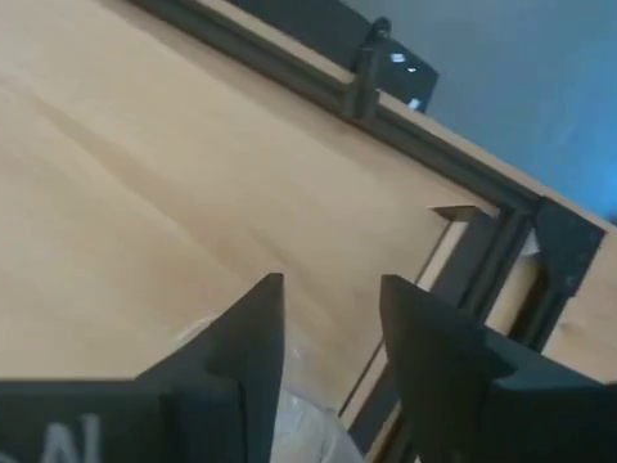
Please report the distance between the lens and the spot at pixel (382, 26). 0.309m
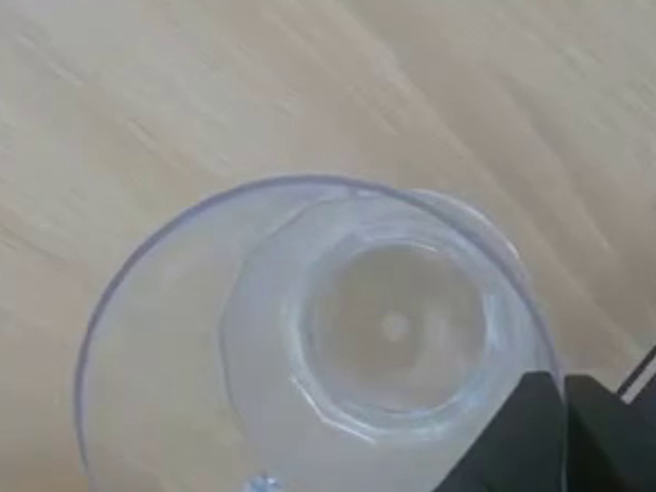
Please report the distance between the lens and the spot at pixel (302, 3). 0.196m
